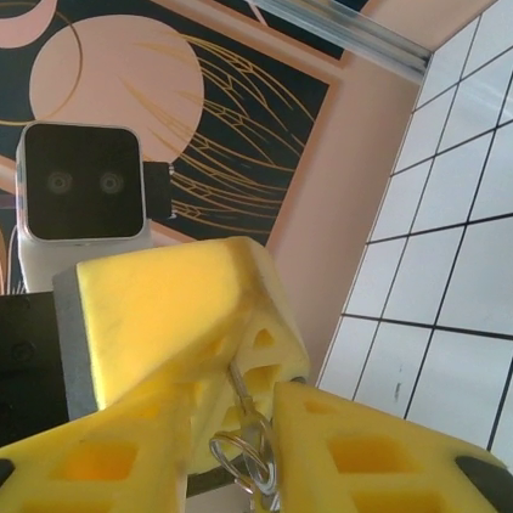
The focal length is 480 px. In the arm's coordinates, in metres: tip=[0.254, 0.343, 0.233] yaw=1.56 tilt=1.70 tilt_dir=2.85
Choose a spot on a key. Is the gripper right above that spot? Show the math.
Key: at (242, 388)
Where the gripper would land: (231, 408)
Offset right in the picture ≈ 0.004 m
Offset up in the picture ≈ 0.002 m
Picture right, in the arm's axes = (cos(yaw), sin(yaw)) = (cos(1.56), sin(1.56)) = (0.011, 1.000)
Picture up, in the arm's axes = (-sin(yaw), cos(yaw)) = (-1.000, 0.011)
Move = offset right × picture right + offset up × picture up = 0.004 × (0.011, 1.000) + 0.002 × (-1.000, 0.011) = (-0.002, 0.004) m
Target = tip + move = (0.254, 0.343) + (-0.002, 0.004) = (0.252, 0.347) m
Length of the move = √((-0.002)² + 0.004²) = 0.004 m
Lined up (within 0.02 m)? 0.004 < 0.02, so yes
